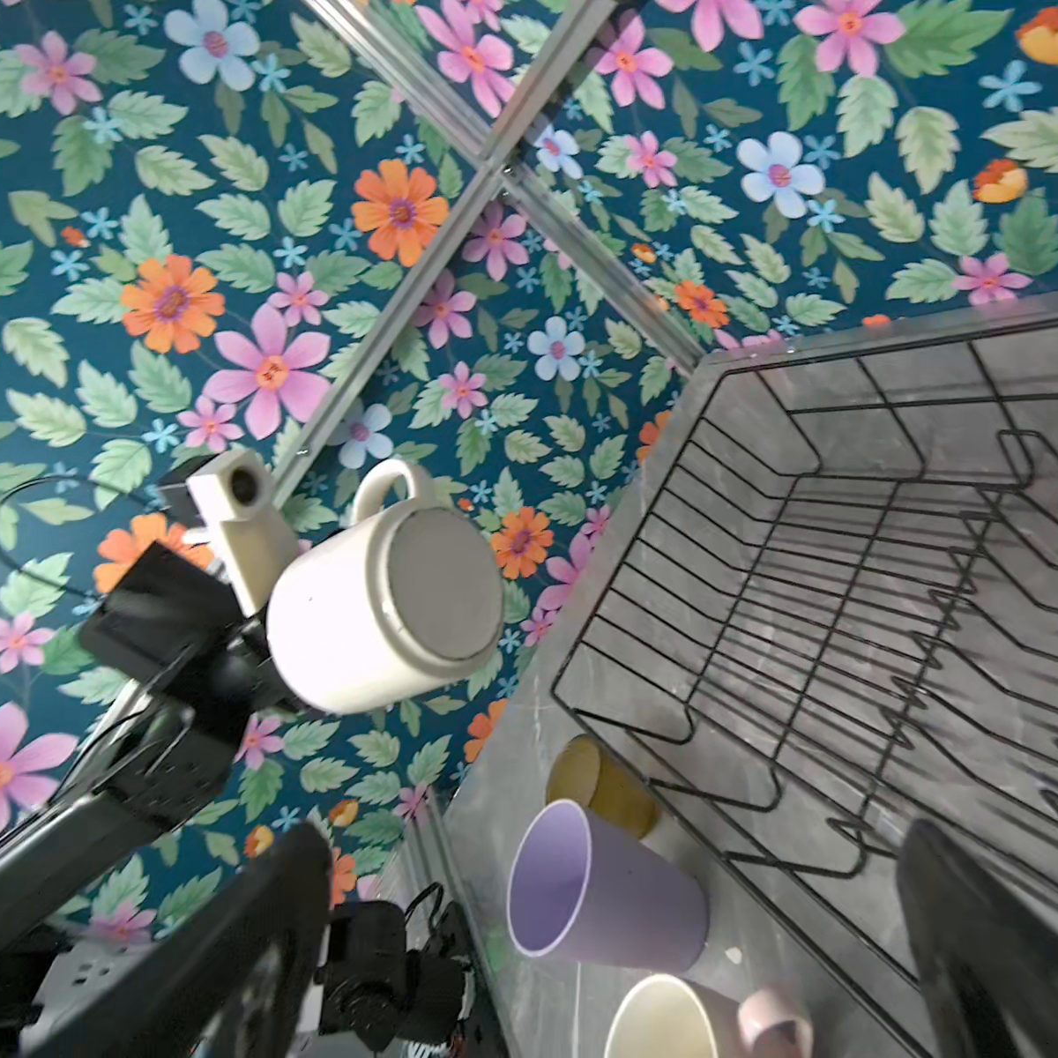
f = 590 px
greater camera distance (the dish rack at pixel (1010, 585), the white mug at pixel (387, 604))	the dish rack
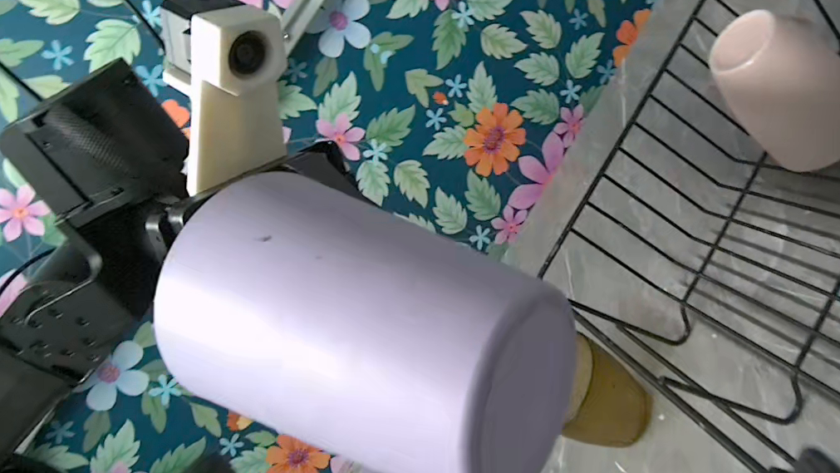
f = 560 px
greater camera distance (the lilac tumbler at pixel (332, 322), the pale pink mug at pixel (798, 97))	the pale pink mug
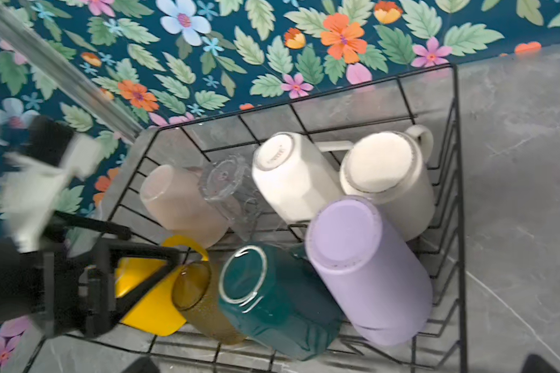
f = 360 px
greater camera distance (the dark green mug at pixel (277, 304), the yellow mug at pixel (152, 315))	the yellow mug
